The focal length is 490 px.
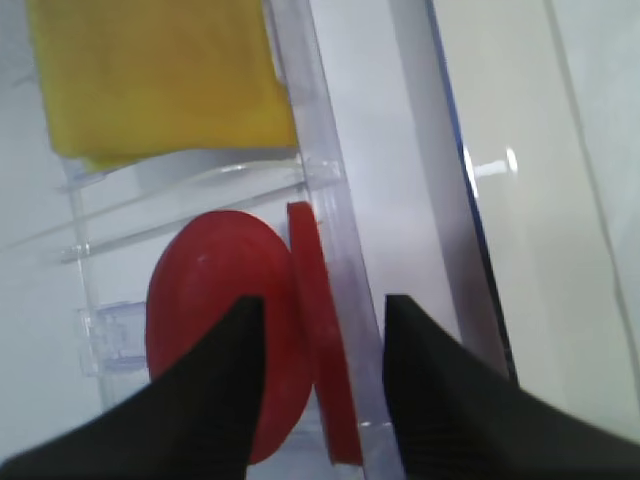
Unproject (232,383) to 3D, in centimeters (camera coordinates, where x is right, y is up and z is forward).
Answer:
(-1.5, -2.9, 8.5)

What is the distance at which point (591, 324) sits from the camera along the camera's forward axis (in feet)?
0.52

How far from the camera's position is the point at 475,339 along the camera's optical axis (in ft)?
0.59

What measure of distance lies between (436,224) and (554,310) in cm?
4.9

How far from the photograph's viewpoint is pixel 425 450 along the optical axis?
0.274 ft

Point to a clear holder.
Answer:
[330, 179]

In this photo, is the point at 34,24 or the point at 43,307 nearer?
the point at 34,24

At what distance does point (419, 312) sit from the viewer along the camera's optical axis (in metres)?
0.11

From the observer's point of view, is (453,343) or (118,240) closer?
(453,343)

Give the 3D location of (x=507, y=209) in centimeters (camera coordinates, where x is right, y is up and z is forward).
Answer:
(6.4, 0.3, 17.0)

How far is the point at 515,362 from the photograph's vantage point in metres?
0.17

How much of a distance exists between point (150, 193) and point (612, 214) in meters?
0.21

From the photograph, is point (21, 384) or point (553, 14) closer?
point (553, 14)

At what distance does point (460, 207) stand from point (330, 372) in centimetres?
8.1

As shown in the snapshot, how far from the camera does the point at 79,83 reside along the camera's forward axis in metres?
0.15

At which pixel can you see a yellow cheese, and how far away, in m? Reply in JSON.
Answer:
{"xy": [160, 74], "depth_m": 0.168}

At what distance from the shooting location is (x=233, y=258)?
173 mm

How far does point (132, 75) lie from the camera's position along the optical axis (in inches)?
6.36

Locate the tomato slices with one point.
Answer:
(300, 339)

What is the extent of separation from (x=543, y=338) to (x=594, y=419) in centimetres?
2.9
